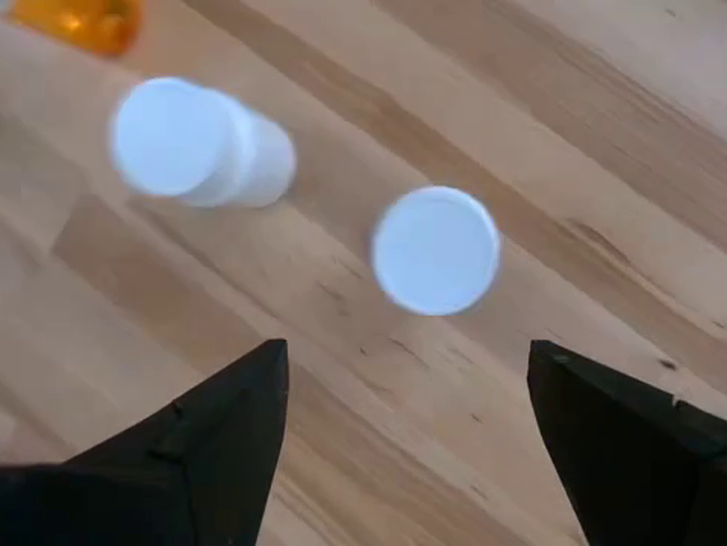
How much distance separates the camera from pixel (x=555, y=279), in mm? about 200 mm
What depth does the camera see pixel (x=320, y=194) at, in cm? about 21.3 cm
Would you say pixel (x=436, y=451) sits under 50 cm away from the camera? yes
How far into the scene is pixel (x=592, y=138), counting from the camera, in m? about 0.191 m
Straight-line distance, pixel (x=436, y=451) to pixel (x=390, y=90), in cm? about 15.6 cm
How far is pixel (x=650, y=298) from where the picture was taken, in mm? about 194 mm
